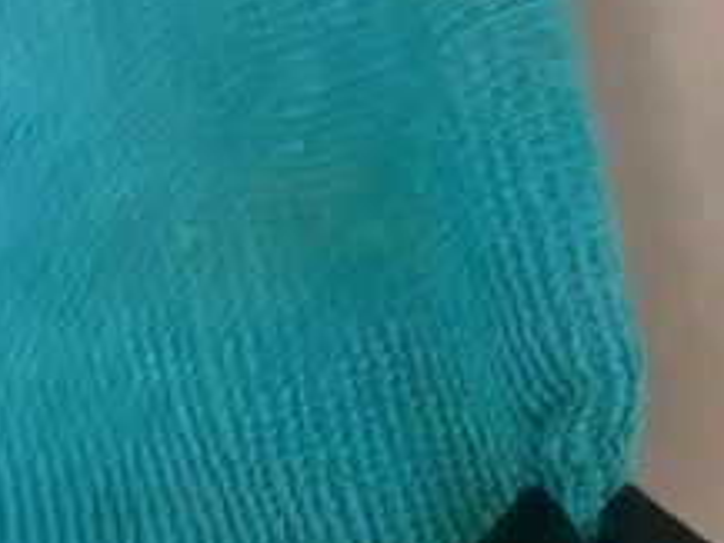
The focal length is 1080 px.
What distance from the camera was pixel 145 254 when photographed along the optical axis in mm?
118

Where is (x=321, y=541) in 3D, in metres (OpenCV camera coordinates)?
(-0.004, 0.029, 0.115)

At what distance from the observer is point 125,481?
0.395ft

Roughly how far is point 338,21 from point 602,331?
4.2 cm

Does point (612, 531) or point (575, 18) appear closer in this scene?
point (612, 531)

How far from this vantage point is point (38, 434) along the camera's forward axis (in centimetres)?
12.2

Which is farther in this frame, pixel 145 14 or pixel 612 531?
pixel 145 14

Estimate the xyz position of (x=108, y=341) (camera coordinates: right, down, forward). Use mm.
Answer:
(-27, 8, 119)

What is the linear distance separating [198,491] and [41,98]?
45mm

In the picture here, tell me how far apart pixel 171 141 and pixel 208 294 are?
17 mm

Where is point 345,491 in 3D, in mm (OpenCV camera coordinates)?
(-2, 24, 115)

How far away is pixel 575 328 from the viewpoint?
10.8 cm

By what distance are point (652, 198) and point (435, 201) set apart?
0.024 meters

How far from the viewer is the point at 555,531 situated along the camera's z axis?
91 millimetres

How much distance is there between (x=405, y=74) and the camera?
11.4 centimetres

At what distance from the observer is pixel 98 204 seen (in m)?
0.118

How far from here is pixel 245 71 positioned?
0.383ft

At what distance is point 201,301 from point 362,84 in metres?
0.029

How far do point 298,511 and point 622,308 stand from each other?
0.041 m

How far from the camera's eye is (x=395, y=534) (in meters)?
0.114
